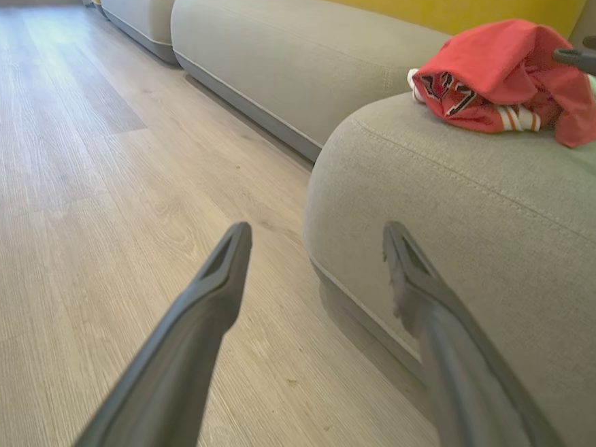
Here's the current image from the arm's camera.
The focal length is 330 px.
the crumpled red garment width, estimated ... 4.2 inches
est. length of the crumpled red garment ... 6.3 inches
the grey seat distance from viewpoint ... 10.8 inches
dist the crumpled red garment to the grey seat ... 5.9 inches
